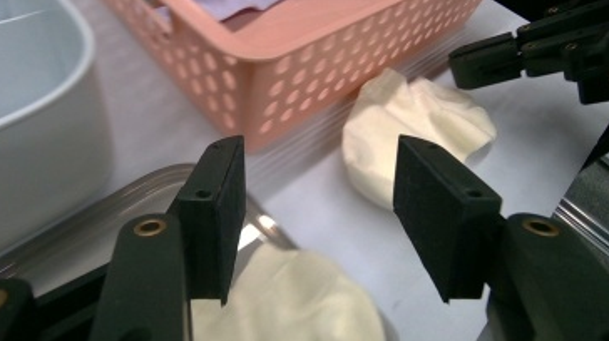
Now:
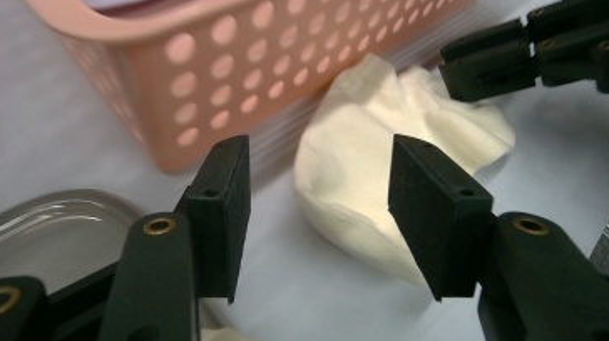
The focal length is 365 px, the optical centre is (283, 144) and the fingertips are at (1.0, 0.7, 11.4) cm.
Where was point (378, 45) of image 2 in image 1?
[392, 61]
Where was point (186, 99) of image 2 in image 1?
[274, 99]
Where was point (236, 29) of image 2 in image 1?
[313, 52]
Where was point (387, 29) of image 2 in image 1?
[399, 49]
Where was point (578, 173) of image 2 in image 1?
[544, 157]
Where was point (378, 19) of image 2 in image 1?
[395, 42]
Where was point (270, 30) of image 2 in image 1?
[329, 53]
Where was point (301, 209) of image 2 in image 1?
[347, 177]
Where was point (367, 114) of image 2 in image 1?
[387, 113]
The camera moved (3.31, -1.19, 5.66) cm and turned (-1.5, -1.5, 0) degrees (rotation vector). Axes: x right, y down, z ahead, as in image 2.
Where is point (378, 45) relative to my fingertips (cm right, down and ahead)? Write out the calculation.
Match in image 1: (392, 61)
Lens distortion: small
Without the rotation = (392, 61) rotated by (1.5, 1.5, 0) degrees = (403, 50)
Shift in x = 403 − 378 = 25 px
Pixels from centre = 403 − 283 = 120 px
Depth = (focal length × move right − pixels from centre × move ahead) / shift = (365 × 3.31 − 120 × 5.66) / 25 = (1208.15 − 679.2) / 25 = 528.95 / 25 = 21.2 cm
Right of the camera = (x − centre x) × depth / focal length = (378 − 283) × 21.2 / 365 = 5.5 cm
Down from the camera = (y − centre y) × depth / focal length = (45 − 144) × 21.2 / 365 = -5.8 cm
From the fingertips = (right, down, depth) − fingertips = (5.5, -5.8, 21.2) − (1.0, 0.7, 11.4) = (4.5, -6.5, 9.8) cm
Would closing now pinch that exact spot? no
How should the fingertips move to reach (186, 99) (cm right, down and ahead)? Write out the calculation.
Match in image 1: (274, 99)
Lens distortion: small
Without the rotation = (274, 99) rotated by (1.5, 1.5, 0) degrees = (284, 89)
Shift in x = 284 − 186 = 98 px
Pixels from centre = 284 − 283 = 1 px
Depth = (focal length × move right − pixels from centre × move ahead) / shift = (365 × 3.31 − 1 × 5.66) / 98 = (1208.15 − 5.66) / 98 = 1202.49 / 98 = 12.3 cm
Right of the camera = (x − centre x) × depth / focal length = (186 − 283) × 12.3 / 365 = -3.3 cm
Down from the camera = (y − centre y) × depth / focal length = (99 − 144) × 12.3 / 365 = -1.5 cm
From the fingertips = (right, down, depth) − fingertips = (-3.3, -1.5, 12.3) − (1.0, 0.7, 11.4) = (-4.3, -2.2, 0.9) cm
Would closing now pinch that exact spot? no
